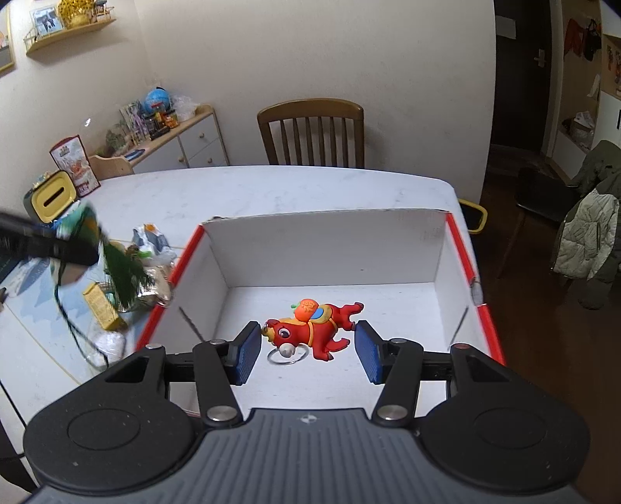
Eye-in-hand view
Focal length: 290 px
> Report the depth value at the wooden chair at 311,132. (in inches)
45.7 inches.
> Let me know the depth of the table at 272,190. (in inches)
22.6 inches.
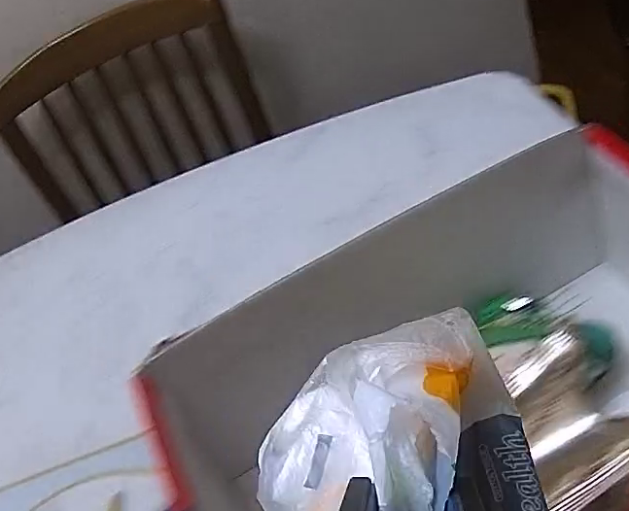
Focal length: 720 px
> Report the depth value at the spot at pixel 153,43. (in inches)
46.4 inches.
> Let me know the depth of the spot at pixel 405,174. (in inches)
22.9 inches.
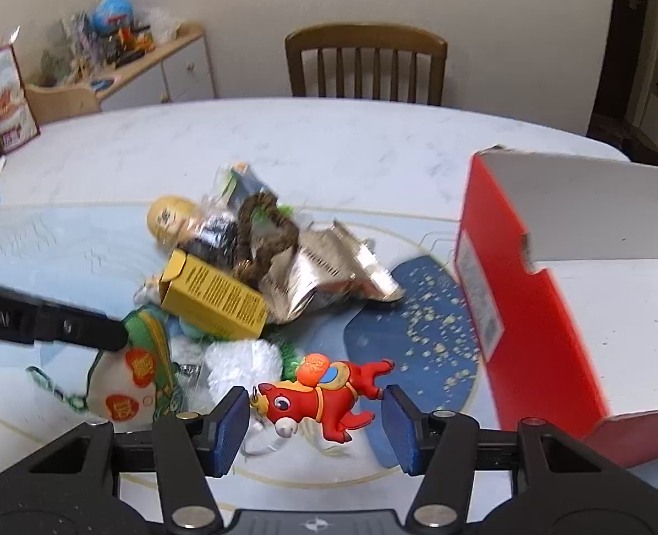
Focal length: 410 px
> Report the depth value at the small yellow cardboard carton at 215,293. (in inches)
10.6 inches.
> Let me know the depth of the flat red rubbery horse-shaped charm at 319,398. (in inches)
5.4 inches.
